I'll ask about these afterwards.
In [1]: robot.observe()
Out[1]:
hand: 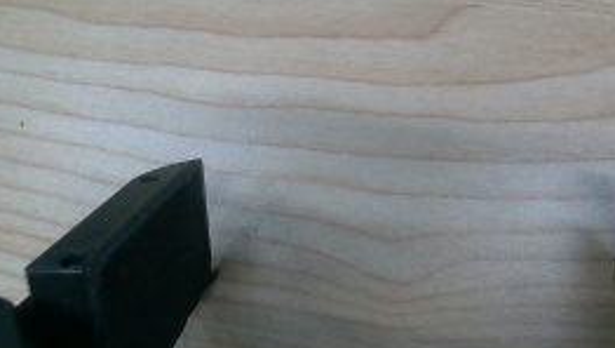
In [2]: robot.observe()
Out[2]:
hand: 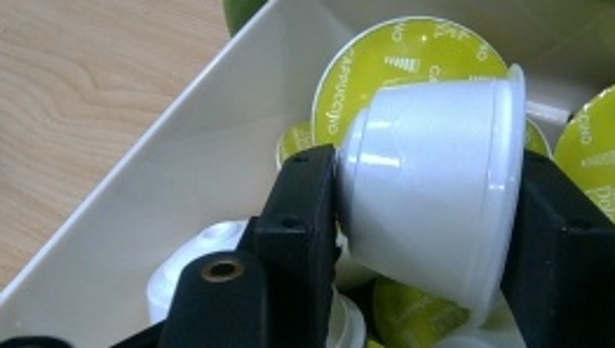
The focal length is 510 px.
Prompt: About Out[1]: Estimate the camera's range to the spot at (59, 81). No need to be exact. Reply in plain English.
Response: About 131 millimeters from the camera.

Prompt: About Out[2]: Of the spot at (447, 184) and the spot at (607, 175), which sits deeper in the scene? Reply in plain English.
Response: That's the spot at (607, 175).

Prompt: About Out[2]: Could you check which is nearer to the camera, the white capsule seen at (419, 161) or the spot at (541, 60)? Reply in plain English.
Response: The white capsule seen at (419, 161) is nearer the lens.

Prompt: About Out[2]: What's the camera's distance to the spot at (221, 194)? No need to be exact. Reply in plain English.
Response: I'd estimate 137 millimeters.

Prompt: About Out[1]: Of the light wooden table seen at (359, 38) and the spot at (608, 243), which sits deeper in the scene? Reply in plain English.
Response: I'd go with the light wooden table seen at (359, 38).

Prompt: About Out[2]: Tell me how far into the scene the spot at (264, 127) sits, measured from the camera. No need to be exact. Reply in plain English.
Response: Somewhere near 143 millimeters.

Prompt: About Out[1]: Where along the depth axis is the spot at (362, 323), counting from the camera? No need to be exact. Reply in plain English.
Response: I'd estimate 96 millimeters.

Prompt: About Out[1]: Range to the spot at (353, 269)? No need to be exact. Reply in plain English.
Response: 101 millimeters from the camera.

